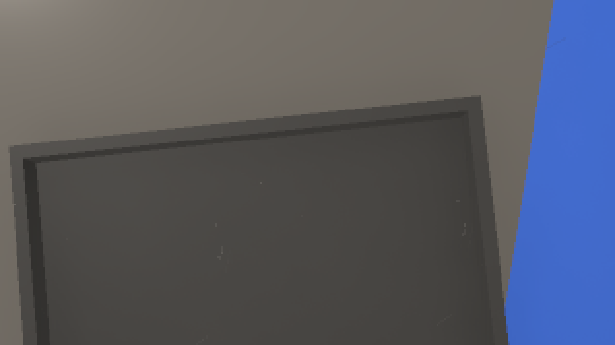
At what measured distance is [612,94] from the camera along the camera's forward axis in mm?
269

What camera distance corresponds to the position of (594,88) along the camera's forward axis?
0.885ft

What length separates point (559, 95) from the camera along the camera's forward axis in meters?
0.270

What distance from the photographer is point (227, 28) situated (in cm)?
27.5

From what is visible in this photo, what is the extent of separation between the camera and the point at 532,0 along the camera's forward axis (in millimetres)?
274

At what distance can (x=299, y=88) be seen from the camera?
0.271 m
